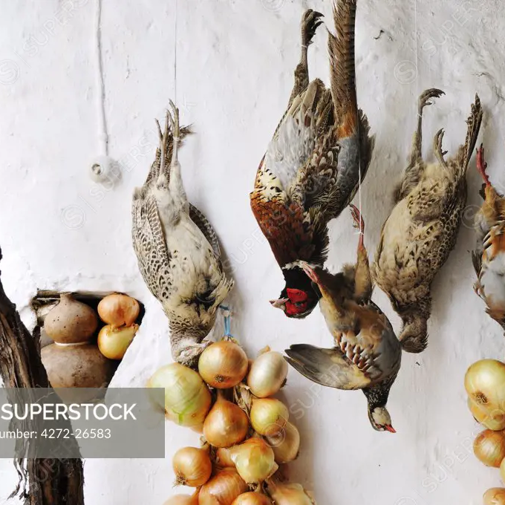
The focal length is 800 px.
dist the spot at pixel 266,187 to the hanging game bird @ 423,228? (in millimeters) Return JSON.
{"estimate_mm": 256}

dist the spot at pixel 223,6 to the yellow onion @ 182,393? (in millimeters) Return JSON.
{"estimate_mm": 679}

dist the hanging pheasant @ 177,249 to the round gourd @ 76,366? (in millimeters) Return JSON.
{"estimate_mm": 362}

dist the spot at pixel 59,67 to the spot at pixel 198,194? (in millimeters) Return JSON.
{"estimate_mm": 337}

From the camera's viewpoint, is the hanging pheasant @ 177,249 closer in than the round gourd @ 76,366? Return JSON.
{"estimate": true}

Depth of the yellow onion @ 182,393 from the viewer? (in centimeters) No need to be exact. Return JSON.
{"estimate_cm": 124}

